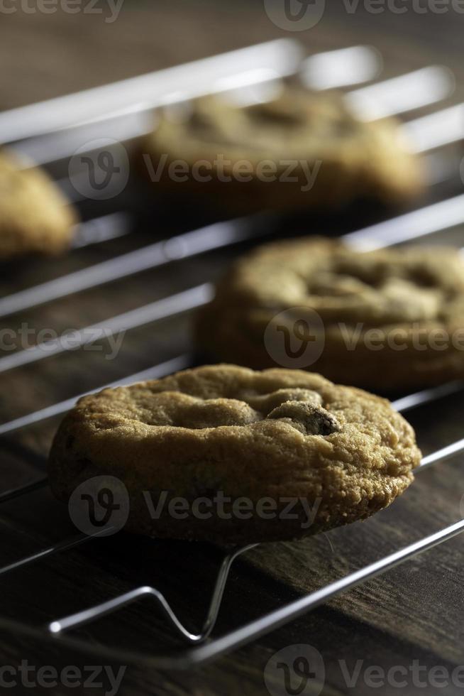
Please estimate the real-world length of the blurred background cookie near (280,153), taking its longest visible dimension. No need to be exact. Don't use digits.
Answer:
Three inches
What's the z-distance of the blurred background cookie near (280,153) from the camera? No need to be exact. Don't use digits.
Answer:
Seventeen inches
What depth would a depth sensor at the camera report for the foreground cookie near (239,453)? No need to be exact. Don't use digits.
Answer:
Eleven inches
